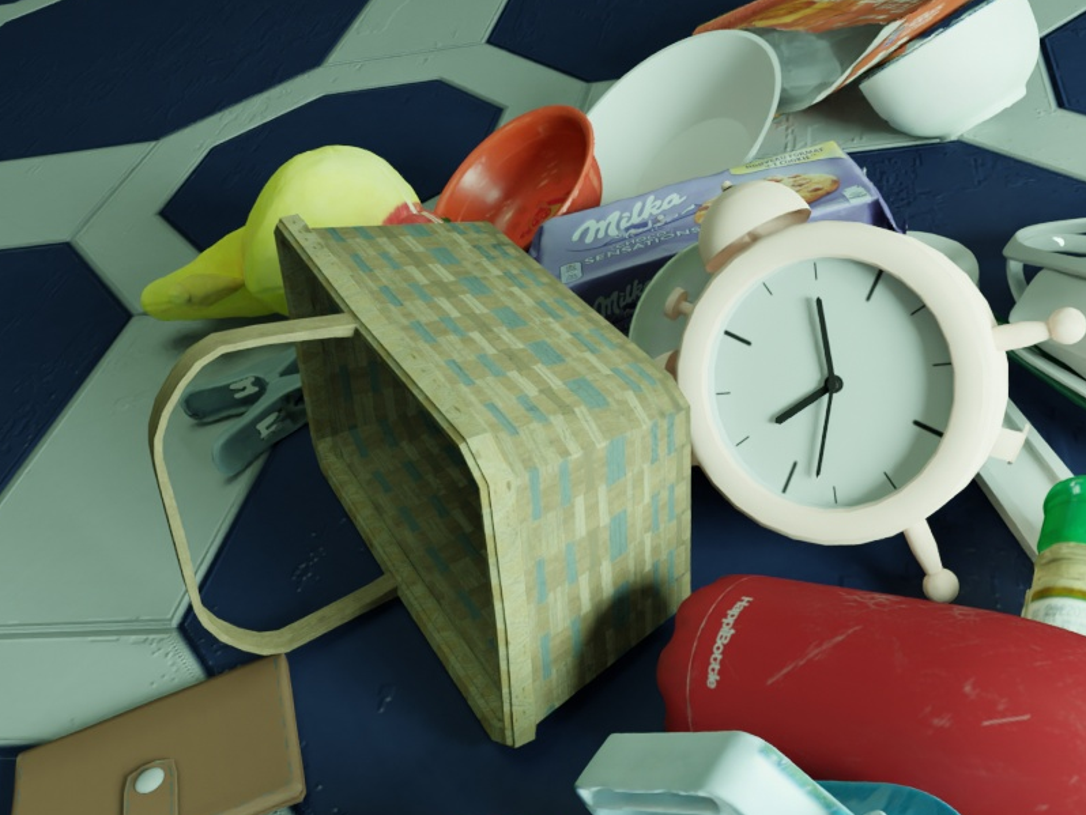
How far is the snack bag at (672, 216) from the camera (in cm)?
67.7
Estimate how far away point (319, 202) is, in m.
0.731
